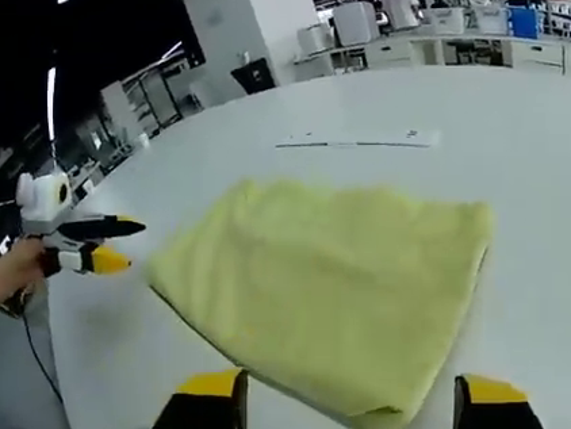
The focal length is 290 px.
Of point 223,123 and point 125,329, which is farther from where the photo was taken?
point 223,123

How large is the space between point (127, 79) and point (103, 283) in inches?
246.39

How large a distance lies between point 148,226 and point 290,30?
2700mm

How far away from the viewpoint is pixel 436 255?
196mm

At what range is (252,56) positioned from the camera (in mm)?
2455

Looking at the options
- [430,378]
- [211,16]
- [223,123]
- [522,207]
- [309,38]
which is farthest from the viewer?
[211,16]

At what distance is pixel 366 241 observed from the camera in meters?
0.239

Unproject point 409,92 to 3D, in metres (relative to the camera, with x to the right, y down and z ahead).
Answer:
(0.265, -0.285, 0.560)

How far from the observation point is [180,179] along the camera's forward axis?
63.5cm

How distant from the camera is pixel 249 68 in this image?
7.824 feet

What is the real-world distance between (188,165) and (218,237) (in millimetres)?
427

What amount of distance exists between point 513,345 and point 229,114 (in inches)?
45.81

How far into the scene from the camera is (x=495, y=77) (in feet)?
1.694

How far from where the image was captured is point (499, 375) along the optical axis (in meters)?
0.111

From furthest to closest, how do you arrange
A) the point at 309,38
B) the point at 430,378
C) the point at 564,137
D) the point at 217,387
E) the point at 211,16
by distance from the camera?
the point at 211,16, the point at 309,38, the point at 564,137, the point at 430,378, the point at 217,387

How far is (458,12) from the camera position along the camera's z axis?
1.363 meters

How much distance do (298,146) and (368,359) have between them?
0.403 metres

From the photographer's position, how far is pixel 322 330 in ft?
0.625

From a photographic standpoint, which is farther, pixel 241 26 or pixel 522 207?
pixel 241 26

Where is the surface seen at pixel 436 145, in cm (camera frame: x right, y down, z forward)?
(19.8, -9.9, 33.8)

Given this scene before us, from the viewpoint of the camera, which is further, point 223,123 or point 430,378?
point 223,123

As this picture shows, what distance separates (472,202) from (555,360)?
0.554 feet

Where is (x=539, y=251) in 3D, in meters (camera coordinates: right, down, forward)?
(0.198, 0.025, 0.158)
